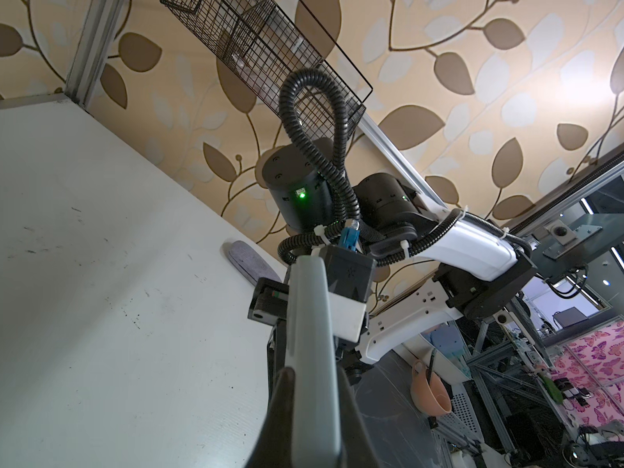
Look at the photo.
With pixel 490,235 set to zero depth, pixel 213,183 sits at 37.9 cm.
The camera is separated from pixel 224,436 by 39.5 cm.
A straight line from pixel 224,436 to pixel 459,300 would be 41.2 cm long.
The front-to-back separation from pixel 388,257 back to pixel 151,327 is 15.0 cm.
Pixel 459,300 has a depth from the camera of 40.9 cm.
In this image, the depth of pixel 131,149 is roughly 61.1 cm.
